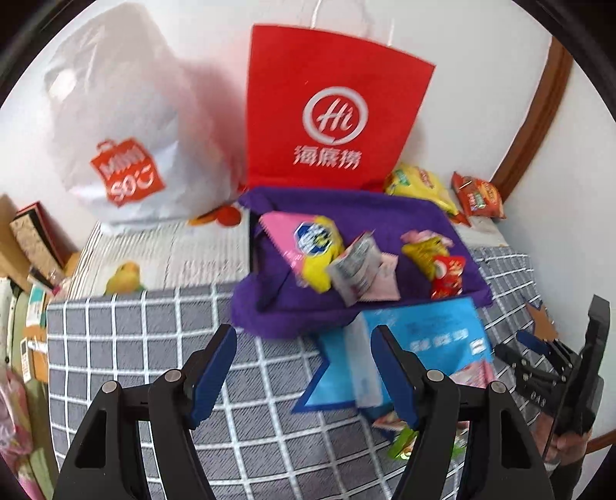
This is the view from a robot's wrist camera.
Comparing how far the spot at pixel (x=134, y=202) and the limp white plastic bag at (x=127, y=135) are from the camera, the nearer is the limp white plastic bag at (x=127, y=135).
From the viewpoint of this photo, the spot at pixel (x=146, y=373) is 18.5 centimeters away.
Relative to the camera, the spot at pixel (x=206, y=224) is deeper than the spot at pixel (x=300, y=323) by 10.5 centimeters.
